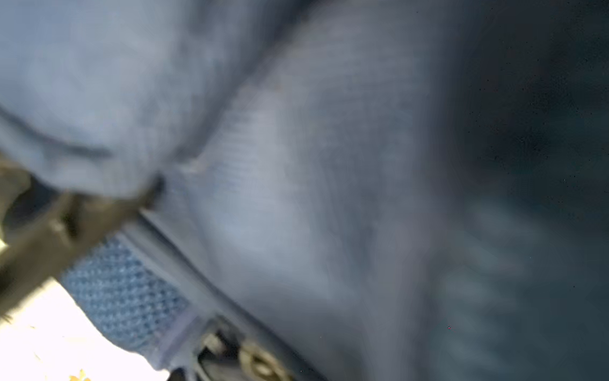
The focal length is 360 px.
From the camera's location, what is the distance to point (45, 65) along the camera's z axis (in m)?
0.047

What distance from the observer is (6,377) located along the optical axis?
0.180 metres

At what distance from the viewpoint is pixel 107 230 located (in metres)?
0.055

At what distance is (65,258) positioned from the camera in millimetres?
52

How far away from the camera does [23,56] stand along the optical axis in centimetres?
4.8

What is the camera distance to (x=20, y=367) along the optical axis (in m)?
0.177
